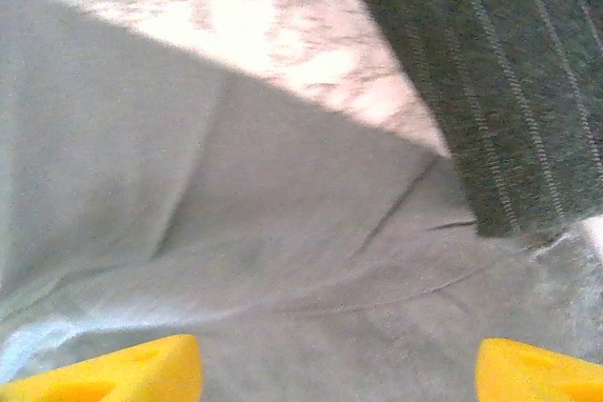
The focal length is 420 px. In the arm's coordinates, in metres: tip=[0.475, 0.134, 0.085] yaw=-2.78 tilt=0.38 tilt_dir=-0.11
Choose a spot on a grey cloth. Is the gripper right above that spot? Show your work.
Grey cloth: pixel (183, 199)
Where the gripper would land: (403, 247)
Gap right in the picture ≈ -0.101 m
Gap up in the picture ≈ 0.010 m
Picture right, in the arm's axes = (cos(yaw), sin(yaw)) = (cos(-2.78), sin(-2.78)) = (-0.935, -0.354)
Picture up, in the arm's axes = (-sin(yaw), cos(yaw)) = (0.354, -0.935)
Move = gap right * picture right + gap up * picture up = -0.101 * (-0.935, -0.354) + 0.010 * (0.354, -0.935) = (0.098, 0.026) m
Goal = tip + move = (0.475, 0.134) + (0.098, 0.026) = (0.573, 0.160) m
Distance to move = sqrt(0.098^2 + 0.026^2) = 0.101 m
Lined up (within 0.02 m)? 0.101 >= 0.02, so no
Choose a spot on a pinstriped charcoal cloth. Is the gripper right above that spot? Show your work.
Pinstriped charcoal cloth: pixel (534, 47)
Where the gripper would land: (403, 247)
Gap right in the picture ≈ 0.035 m
Gap up in the picture ≈ 0.068 m
Picture right, in the arm's axes = (cos(yaw), sin(yaw)) = (cos(-2.78), sin(-2.78)) = (-0.935, -0.354)
Picture up, in the arm's axes = (-sin(yaw), cos(yaw)) = (0.354, -0.935)
Move = gap right * picture right + gap up * picture up = 0.035 * (-0.935, -0.354) + 0.068 * (0.354, -0.935) = (-0.009, -0.076) m
Goal = tip + move = (0.475, 0.134) + (-0.009, -0.076) = (0.466, 0.058) m
Distance to move = sqrt((-0.009)^2 + (-0.076)^2) = 0.077 m
Lined up (within 0.02 m)? 0.077 >= 0.02, so no
